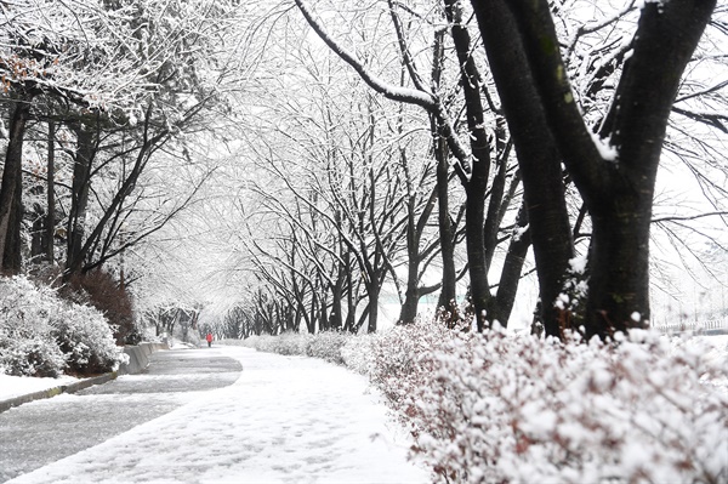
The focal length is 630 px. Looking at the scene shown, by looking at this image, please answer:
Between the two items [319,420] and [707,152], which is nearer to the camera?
[319,420]

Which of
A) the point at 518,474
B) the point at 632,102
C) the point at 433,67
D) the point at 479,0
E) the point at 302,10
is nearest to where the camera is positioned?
the point at 518,474

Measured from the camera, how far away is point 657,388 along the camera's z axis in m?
1.75

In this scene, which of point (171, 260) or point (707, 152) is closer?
point (707, 152)

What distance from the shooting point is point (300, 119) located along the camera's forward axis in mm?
20656

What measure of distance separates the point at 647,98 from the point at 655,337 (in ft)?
6.14

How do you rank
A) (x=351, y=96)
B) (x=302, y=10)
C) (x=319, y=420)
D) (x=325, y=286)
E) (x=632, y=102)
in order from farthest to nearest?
(x=325, y=286) → (x=351, y=96) → (x=319, y=420) → (x=302, y=10) → (x=632, y=102)

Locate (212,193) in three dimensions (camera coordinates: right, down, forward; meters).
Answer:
(-5.97, -1.92, 24.70)

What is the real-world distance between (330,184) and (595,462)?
18.5 meters

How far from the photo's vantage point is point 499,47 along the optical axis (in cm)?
441

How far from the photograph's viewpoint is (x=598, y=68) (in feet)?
24.6

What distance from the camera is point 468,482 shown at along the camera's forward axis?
10.4 ft

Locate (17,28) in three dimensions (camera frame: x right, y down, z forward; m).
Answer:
(-6.18, -3.81, 11.16)

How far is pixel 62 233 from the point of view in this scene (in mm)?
23656

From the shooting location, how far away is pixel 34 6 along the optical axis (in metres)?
10.9

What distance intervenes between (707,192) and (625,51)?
13.9 feet

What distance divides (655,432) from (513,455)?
469 mm

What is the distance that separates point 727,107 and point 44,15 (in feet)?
38.2

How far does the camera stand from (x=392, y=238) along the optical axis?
21750mm

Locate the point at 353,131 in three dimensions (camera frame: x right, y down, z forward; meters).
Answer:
(-0.32, -3.47, 19.62)

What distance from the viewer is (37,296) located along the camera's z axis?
1168 centimetres

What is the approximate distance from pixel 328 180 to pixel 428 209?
22.4ft

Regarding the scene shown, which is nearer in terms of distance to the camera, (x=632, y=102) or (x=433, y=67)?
(x=632, y=102)
